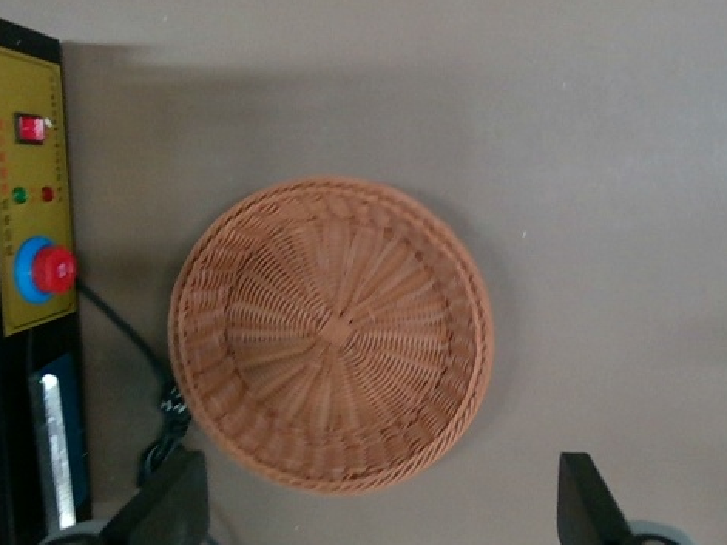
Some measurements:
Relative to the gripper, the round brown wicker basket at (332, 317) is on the left.
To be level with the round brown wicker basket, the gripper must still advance forty-one centimetres.
